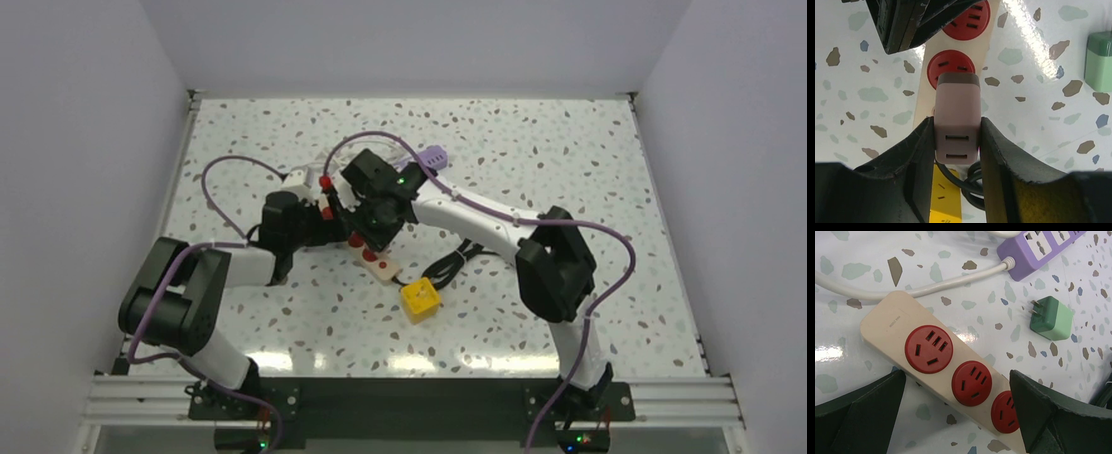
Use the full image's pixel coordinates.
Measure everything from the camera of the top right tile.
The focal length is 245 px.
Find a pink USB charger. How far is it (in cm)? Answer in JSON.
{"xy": [956, 105], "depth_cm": 13.4}
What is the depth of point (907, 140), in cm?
10.4
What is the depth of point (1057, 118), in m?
0.236
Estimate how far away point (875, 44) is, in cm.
20.9
